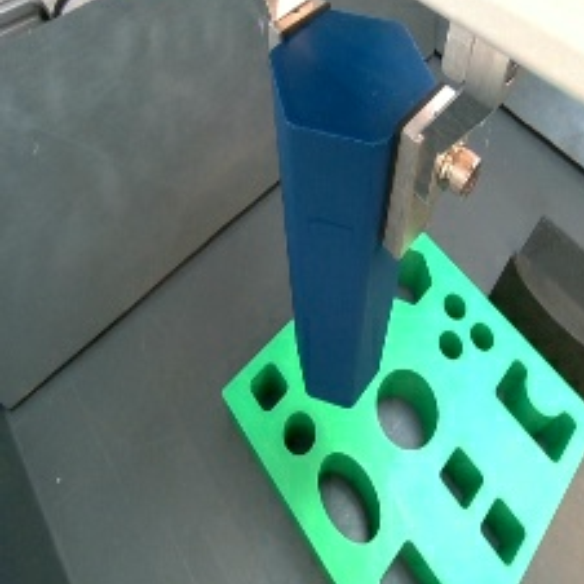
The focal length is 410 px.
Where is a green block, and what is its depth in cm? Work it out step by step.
Location: (505, 438)
Edge pixels: (311, 539), (522, 341)
Size in pixels = √((522 − 311)² + (539 − 341)²) = 289 px
Actual size ≈ 22.9 cm
Distance = focal length × actual size / size in pixels = 410 × 22.9 / 289 = 32.5 cm
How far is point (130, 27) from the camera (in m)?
0.398
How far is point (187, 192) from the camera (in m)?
0.440
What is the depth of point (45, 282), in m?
0.371
